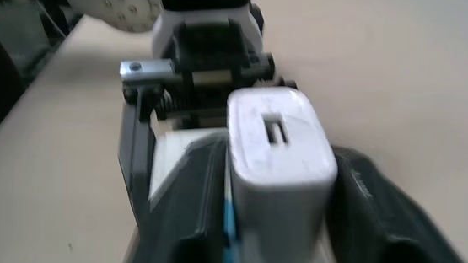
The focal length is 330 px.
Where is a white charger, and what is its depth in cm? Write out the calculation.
Location: (284, 167)
Edge pixels: (232, 199), (328, 194)
Span in pixels = sqrt((328 - 232)^2 + (199 - 194)^2) = 96 px
Actual span: about 2.1 cm
Distance from the camera = focal length * actual span / span in pixels = 330 * 2.1 / 96 = 7.2 cm
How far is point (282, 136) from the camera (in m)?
0.085
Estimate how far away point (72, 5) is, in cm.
23.4
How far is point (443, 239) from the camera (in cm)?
6.2
